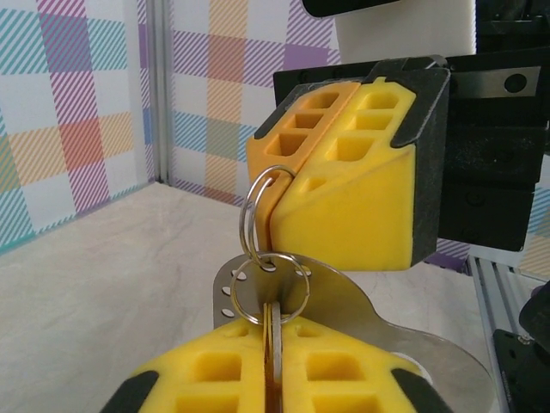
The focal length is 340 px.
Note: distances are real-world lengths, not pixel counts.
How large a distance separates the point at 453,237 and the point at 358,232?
0.070 metres

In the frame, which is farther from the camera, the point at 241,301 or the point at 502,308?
the point at 502,308

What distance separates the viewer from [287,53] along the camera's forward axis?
0.671m

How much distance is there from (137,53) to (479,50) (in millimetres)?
731

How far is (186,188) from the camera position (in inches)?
35.30

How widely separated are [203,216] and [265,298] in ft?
2.068

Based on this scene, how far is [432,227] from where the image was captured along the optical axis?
0.103 metres

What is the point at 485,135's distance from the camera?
11.6cm

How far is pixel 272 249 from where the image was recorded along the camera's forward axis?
81mm

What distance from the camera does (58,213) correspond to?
640mm

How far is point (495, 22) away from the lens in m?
0.158

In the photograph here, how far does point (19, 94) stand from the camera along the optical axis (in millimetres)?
527

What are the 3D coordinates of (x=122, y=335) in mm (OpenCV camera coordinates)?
(-181, 158, 412)

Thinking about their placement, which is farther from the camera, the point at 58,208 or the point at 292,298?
the point at 58,208

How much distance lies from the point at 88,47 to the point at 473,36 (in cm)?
68.3

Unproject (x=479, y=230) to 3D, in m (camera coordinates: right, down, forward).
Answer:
(0.078, 0.008, 0.124)

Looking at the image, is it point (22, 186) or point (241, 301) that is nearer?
point (241, 301)
